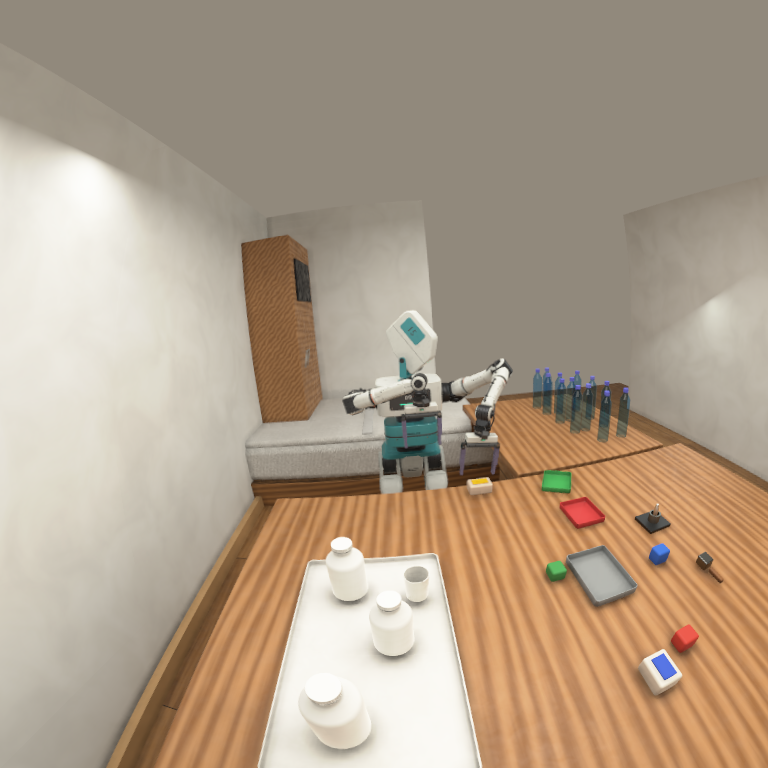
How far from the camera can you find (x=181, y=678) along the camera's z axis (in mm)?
1011

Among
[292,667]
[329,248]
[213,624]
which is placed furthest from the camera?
[329,248]

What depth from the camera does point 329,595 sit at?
0.875m

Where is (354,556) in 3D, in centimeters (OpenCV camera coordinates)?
(-7.8, 45.5, 83.1)

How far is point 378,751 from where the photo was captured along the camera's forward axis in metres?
0.396

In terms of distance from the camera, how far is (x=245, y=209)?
2.808 m

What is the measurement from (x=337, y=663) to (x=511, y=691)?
411 mm

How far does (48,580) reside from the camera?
0.627m

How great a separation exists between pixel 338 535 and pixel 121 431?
1061mm

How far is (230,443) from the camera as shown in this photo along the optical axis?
2.368 metres

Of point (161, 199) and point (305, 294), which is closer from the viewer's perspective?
point (161, 199)

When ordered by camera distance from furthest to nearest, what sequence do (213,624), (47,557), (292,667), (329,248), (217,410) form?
1. (329,248)
2. (217,410)
3. (213,624)
4. (47,557)
5. (292,667)

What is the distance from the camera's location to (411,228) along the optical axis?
11.475ft

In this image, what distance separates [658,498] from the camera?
3.463 feet

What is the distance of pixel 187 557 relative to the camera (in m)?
1.550

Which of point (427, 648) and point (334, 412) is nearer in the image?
point (427, 648)

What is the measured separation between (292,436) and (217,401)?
70.5 cm

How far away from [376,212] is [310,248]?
0.825 m

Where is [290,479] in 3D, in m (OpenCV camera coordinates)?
(-0.770, 0.787, 2.700)

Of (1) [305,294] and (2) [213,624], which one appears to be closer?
(2) [213,624]

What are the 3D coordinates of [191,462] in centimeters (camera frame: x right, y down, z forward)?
(-114.4, 46.6, 179.7)

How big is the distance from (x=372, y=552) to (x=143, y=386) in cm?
132.0

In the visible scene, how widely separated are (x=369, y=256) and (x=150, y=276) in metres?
2.487
